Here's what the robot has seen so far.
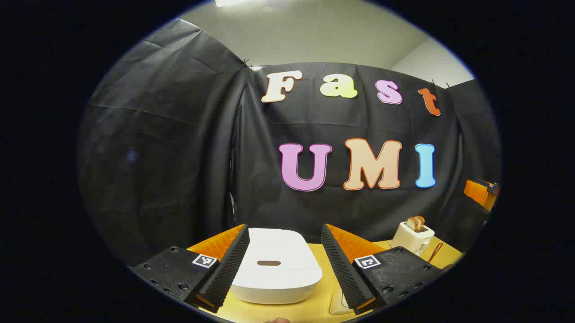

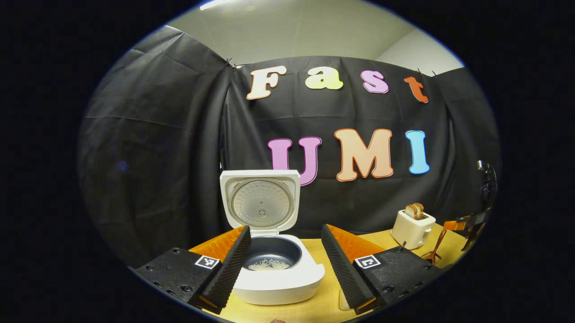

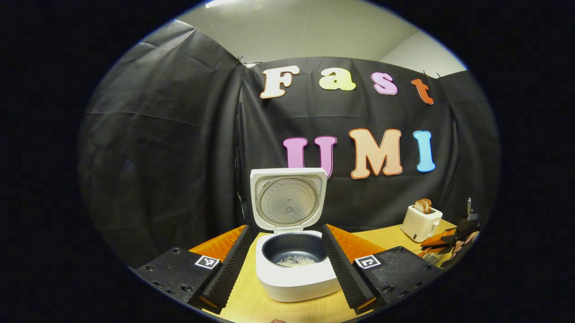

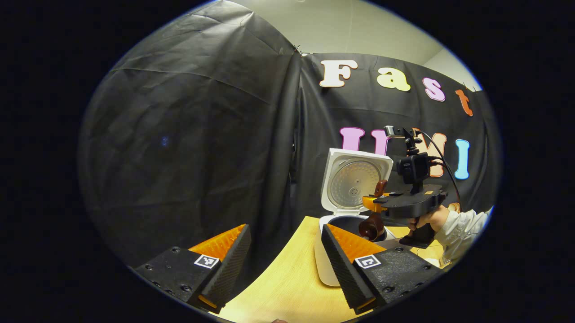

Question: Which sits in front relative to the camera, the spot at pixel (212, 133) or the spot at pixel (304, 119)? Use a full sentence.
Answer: Measured from the camera, the closer of the spot at pixel (212, 133) and the spot at pixel (304, 119) is the spot at pixel (212, 133).

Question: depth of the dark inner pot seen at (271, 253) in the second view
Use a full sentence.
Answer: Along the camera's viewing axis, the dark inner pot seen at (271, 253) in the second view is 403 mm out.

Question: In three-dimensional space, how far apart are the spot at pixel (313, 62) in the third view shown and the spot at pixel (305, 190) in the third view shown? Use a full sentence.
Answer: The spot at pixel (313, 62) in the third view shown and the spot at pixel (305, 190) in the third view shown are 1089 mm apart.

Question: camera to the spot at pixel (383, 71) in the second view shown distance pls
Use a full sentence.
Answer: The z-distance from the camera to the spot at pixel (383, 71) in the second view shown is 708 mm.

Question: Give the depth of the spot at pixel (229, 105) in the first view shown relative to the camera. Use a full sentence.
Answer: The photo places the spot at pixel (229, 105) in the first view shown at a depth of 812 mm.

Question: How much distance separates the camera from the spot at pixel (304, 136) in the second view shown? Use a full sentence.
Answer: The spot at pixel (304, 136) in the second view shown lies at roughly 810 mm from the camera.

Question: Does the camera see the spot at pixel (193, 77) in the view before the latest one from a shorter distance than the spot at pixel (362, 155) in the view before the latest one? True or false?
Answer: true

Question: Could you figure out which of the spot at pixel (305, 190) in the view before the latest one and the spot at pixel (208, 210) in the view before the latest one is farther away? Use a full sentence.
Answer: In terms of distance to the camera, between the spot at pixel (305, 190) in the view before the latest one and the spot at pixel (208, 210) in the view before the latest one the larger belongs to the spot at pixel (208, 210) in the view before the latest one.

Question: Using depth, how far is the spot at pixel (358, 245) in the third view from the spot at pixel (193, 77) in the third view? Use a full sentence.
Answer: The estimated distance from the spot at pixel (193, 77) in the third view to the spot at pixel (358, 245) in the third view is 800 mm.

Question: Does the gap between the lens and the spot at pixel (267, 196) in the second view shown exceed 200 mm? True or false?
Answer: true

